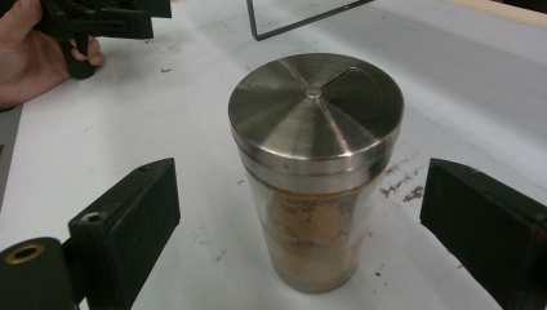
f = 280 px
Hey, how wide's the brushed steel lid at pixel (316, 105)? I need it in centimeters. No need to be exact. Digits only. 4
So how far away from us is the brushed steel lid at pixel (316, 105) in this picture? I need it in centimeters. No need to be exact. Digits only. 8
